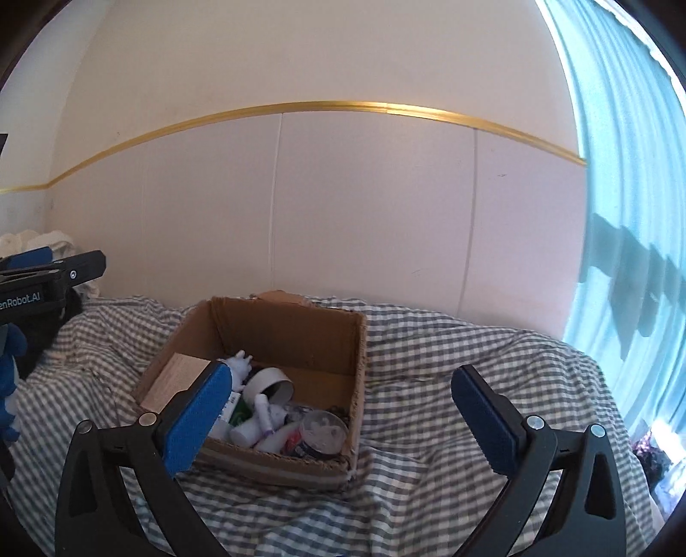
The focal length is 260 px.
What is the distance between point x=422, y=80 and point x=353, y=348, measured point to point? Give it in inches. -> 21.2in
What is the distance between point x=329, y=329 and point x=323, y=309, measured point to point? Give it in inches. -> 1.5in
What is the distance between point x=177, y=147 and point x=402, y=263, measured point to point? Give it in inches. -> 23.3in
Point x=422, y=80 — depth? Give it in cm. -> 39.8cm
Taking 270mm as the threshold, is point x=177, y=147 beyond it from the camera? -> yep
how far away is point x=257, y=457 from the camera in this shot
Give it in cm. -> 20.9cm
